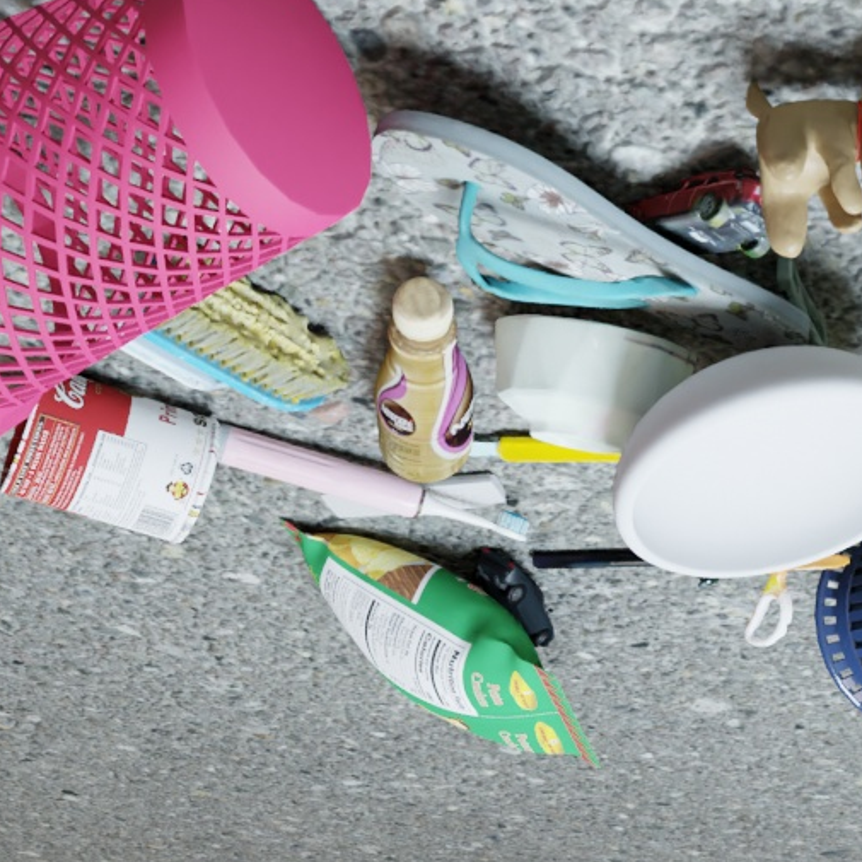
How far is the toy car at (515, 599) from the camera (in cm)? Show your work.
Endpoints: (474, 551), (553, 638)
True span ≈ 9.2 cm
Span in the image = √((553 - 474)² + (638 - 551)²) = 118 px
Focal length ≈ 1570 px
Depth = focal length × true span / span in the image = 1570 × 9.2 / 118 = 122.4 cm
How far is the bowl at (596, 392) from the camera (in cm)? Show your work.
Endpoints: (494, 329), (696, 368)
True span ≈ 11.6 cm
Span in the image = √((696 - 494)² + (368 - 329)²) = 206 px
Depth = focal length × true span / span in the image = 1570 × 11.6 / 206 = 88.4 cm
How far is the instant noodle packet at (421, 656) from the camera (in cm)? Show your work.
Endpoints: (306, 561), (586, 738)
True span ≈ 25.4 cm
Span in the image = √((586 - 306)² + (738 - 561)²) = 331 px
Depth = focal length × true span / span in the image = 1570 × 25.4 / 331 = 120.5 cm
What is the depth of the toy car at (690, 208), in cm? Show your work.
Endpoints: (627, 210), (765, 222)
True span ≈ 6.9 cm
Span in the image = √((765 - 627)² + (222 - 210)²) = 139 px
Depth = focal length × true span / span in the image = 1570 × 6.9 / 139 = 77.9 cm
